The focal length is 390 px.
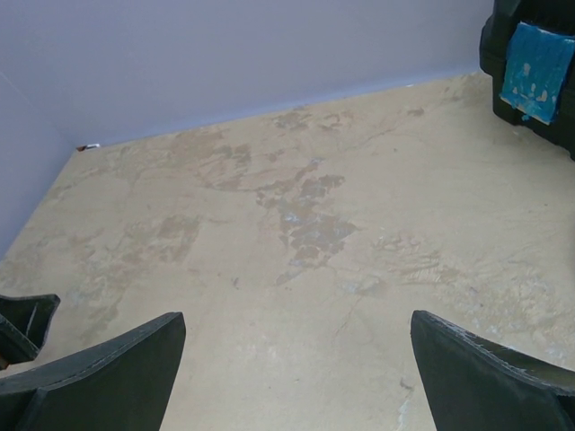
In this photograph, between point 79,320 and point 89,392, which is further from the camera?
point 79,320

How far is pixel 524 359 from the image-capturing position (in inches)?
3.52

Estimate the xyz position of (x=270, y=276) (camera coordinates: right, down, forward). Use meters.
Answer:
(-0.019, 0.073, 0.466)

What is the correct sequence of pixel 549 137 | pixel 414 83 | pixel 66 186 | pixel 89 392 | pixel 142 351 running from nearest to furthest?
pixel 89 392 < pixel 142 351 < pixel 549 137 < pixel 414 83 < pixel 66 186

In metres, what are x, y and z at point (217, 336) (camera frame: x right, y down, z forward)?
(-0.078, 0.136, 0.440)

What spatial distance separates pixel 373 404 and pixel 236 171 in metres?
0.393

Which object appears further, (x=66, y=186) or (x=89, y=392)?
(x=66, y=186)

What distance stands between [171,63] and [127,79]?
0.329 ft

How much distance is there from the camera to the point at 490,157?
0.461 meters

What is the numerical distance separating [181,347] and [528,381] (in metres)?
0.108

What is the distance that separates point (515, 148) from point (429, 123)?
0.119 metres

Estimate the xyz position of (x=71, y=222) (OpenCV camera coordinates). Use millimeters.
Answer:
(-373, 12, 683)

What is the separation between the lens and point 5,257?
2.253ft

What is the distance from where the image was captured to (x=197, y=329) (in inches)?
17.90

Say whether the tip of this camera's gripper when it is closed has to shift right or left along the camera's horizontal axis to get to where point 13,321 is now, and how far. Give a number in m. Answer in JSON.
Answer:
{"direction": "left", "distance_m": 0.273}

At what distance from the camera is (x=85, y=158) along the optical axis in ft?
2.657

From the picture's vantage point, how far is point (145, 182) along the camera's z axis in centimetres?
68.0

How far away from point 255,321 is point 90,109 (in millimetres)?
584

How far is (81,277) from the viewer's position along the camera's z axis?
582 mm

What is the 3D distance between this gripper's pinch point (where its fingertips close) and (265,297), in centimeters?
31.0

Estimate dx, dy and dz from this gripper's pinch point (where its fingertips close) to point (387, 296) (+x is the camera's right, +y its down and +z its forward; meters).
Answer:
(0.101, 0.046, 0.252)

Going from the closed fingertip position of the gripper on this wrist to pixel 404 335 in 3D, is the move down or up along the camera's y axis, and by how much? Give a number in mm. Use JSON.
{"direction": "down", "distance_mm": 77}

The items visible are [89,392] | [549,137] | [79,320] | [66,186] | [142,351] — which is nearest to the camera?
[89,392]

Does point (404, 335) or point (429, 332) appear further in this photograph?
point (404, 335)

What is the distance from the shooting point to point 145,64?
2.201ft

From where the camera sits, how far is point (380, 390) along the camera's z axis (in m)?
0.346

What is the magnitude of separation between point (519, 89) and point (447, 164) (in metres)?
0.116
